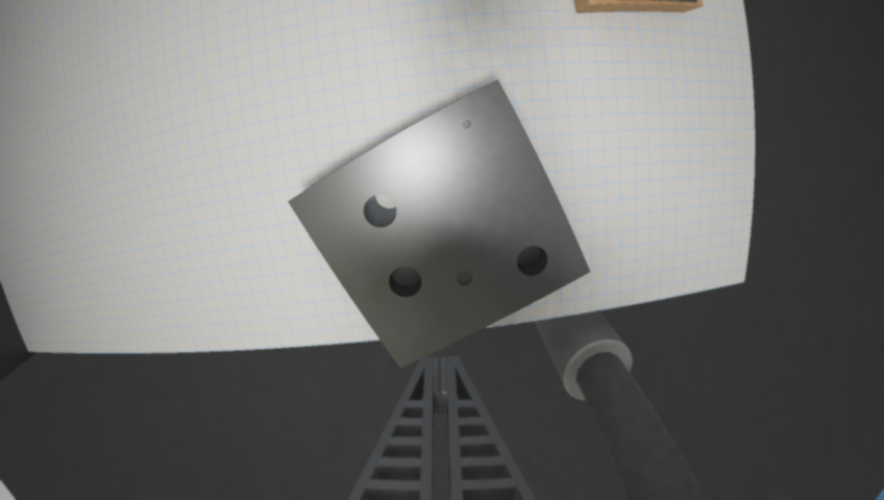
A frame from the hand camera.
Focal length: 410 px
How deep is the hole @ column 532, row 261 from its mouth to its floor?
3 cm.
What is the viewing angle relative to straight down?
18 deg.
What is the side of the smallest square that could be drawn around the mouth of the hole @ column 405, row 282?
3 cm.
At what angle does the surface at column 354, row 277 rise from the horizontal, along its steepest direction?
0 deg.
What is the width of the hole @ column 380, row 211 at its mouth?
3 cm.
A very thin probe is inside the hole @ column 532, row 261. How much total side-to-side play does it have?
3 cm.
